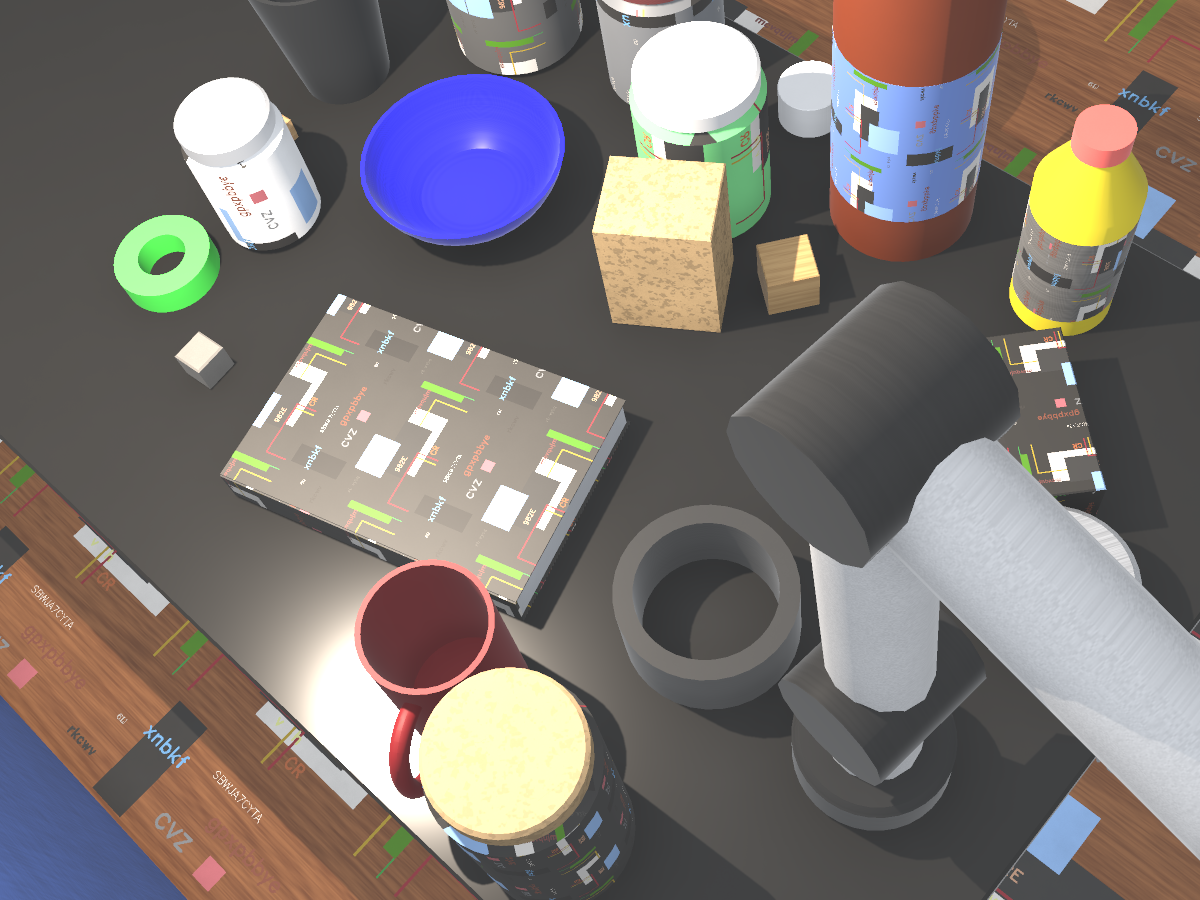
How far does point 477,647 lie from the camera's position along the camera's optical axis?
77.9 centimetres

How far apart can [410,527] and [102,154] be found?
40.1 centimetres

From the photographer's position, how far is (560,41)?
3.143 ft

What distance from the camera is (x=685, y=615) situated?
776mm

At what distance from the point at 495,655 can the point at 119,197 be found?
486 millimetres

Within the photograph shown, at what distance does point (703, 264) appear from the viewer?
2.611ft

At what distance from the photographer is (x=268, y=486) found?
0.82 metres

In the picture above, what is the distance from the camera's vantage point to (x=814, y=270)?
2.730 feet

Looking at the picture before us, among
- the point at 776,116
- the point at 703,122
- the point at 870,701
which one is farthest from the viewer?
the point at 776,116

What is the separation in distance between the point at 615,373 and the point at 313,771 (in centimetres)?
83.4

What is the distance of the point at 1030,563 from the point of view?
0.42 metres

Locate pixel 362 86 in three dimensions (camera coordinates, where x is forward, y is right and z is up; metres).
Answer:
(0.973, -0.163, 0.250)

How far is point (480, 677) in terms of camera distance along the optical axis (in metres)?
0.61

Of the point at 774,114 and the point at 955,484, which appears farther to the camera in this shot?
the point at 774,114

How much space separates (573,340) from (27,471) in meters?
1.12

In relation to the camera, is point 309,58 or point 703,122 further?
point 309,58

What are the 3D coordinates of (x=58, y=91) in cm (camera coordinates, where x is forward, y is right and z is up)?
(102.7, -39.3, 26.0)
